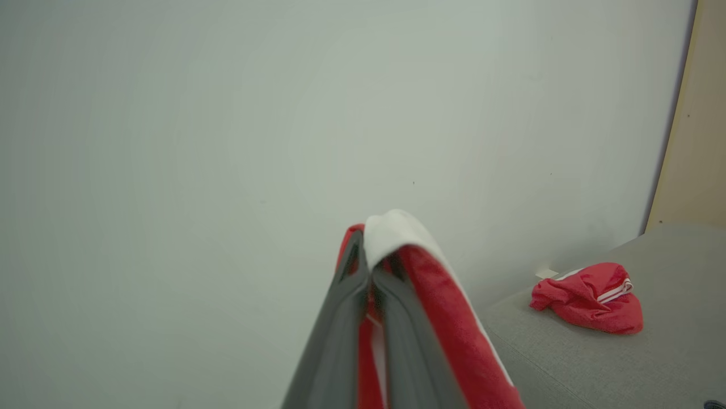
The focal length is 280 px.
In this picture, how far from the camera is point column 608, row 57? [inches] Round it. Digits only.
37
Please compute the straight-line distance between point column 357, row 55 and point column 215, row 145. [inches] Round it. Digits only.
13
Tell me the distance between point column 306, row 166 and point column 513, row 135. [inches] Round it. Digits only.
25
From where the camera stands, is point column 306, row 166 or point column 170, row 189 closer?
point column 170, row 189
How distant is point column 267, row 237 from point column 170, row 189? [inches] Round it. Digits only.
8
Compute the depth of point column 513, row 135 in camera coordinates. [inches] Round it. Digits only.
32
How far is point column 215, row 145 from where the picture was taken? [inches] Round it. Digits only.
20
